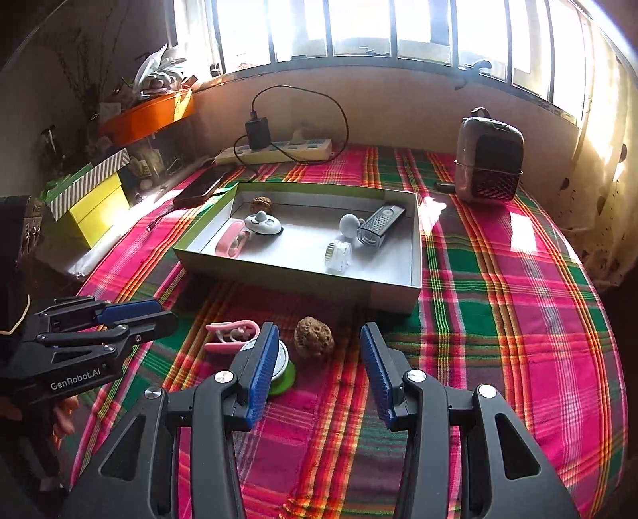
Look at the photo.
Toward the power strip: must the plaid cloth seen at column 508, row 312 shift left or right in the frame? Left
which way does the rough brown nut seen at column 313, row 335 need to move to get to the plaid cloth seen at column 508, row 312? left or right? Right
is the power strip down or up from the plaid cloth seen at column 508, row 312 in the photo? one word answer Up
Is the 1 centimeter finger gap too small to fit the rough brown nut? True or false? True
